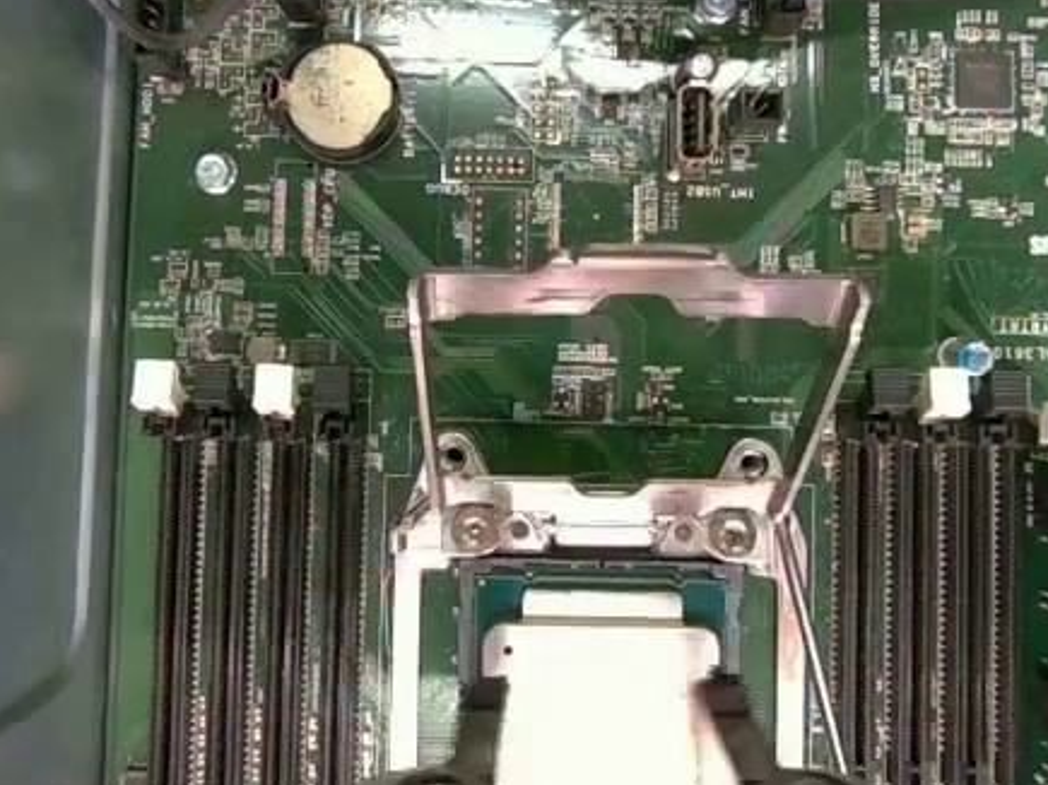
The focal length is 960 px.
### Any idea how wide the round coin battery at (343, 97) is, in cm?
Roughly 2.1cm.

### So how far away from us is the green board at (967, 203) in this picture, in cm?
Roughly 18.1cm.

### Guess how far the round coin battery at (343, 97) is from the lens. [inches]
Roughly 6.9in.

